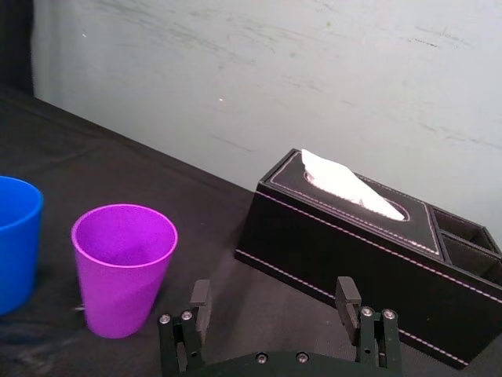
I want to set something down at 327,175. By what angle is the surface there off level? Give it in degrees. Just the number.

33

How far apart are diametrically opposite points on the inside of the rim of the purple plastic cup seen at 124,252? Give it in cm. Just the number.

6.0

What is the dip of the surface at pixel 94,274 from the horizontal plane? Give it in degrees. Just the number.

83

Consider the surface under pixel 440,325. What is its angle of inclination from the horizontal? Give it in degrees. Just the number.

89

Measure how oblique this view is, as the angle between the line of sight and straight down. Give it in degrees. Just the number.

62

